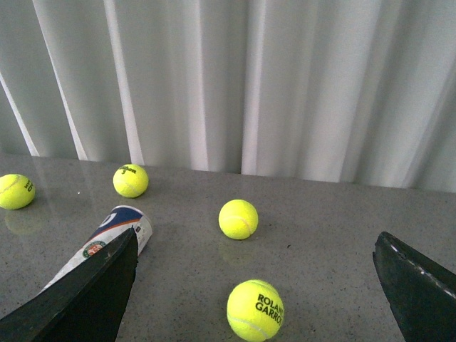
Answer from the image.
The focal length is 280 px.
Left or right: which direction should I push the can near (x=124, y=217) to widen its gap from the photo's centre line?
left
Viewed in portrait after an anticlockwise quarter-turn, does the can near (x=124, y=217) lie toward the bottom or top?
bottom
